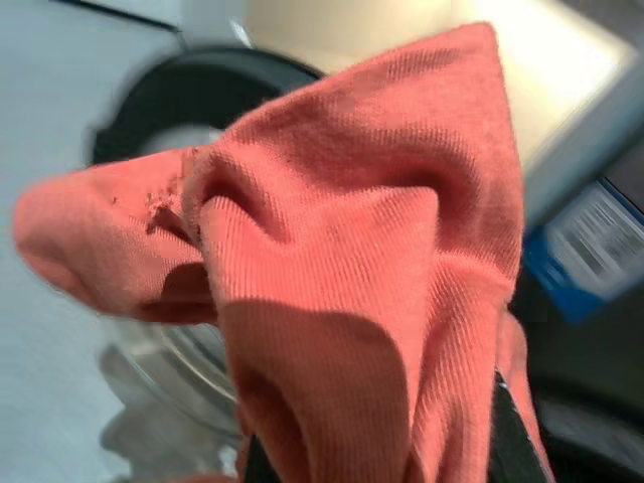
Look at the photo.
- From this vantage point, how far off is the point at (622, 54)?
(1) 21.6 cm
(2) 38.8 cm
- 1
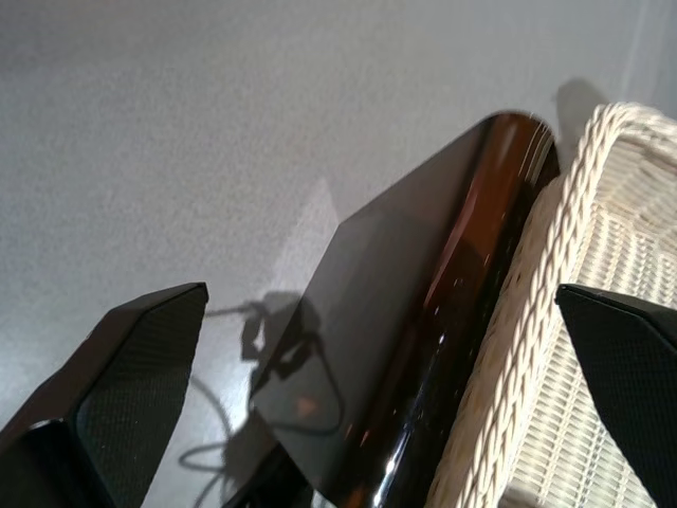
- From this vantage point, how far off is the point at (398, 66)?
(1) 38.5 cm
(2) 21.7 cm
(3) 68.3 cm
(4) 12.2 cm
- 3
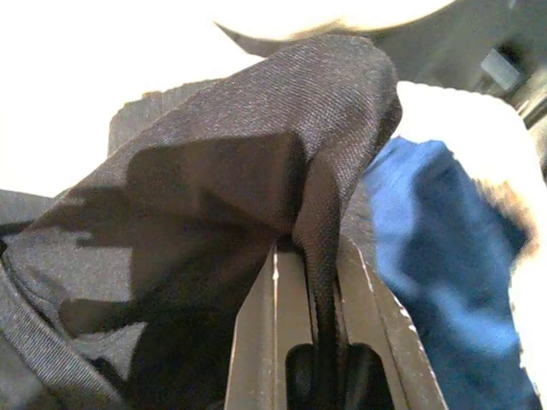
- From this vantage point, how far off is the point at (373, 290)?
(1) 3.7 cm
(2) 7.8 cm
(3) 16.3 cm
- 2
